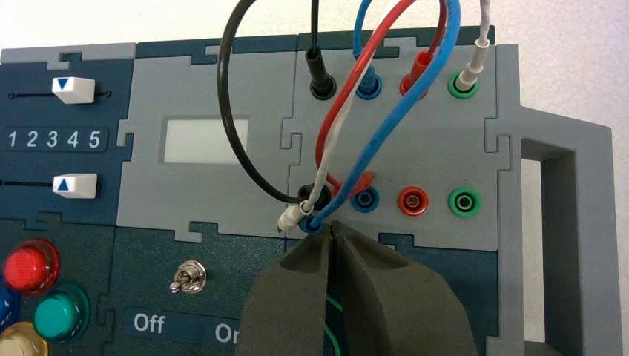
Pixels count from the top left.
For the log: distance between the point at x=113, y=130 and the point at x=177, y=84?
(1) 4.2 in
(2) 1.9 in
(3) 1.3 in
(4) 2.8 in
2
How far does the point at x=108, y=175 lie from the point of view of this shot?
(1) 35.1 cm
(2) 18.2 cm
2
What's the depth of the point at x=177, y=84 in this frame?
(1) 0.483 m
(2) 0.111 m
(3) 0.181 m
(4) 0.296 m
3
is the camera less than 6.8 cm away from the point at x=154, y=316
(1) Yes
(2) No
2
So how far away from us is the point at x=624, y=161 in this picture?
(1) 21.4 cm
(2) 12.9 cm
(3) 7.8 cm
1
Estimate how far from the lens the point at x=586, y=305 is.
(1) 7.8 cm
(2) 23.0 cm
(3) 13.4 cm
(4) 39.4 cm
3
